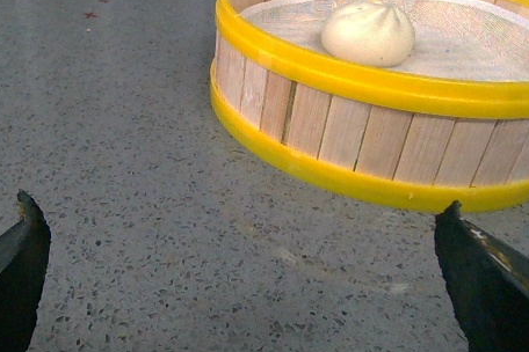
The bun is at a depth of 28.8 centimetres.
Relative to my fingers, the bun is on my right.
For alignment with the basket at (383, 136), the direction of travel is right.
Along where the gripper points, the separation between its tips and the basket is 10.0 centimetres.
